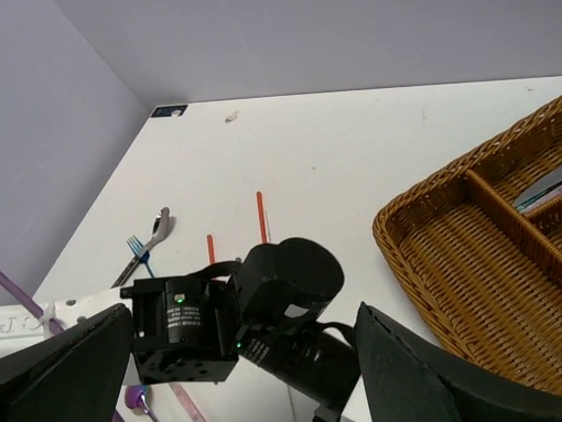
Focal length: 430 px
Prompt: Which way, and how far, should the hand shift sideways to be centered on the tray located at (512, 290)?
[A] 26 cm to the right
[B] 26 cm to the left
Response: A

Prompt: how far ahead of the gripper tips is the tray located at (512, 290) along its axis
[A] 51 cm
[B] 25 cm
[C] 18 cm
[D] 36 cm
Response: C

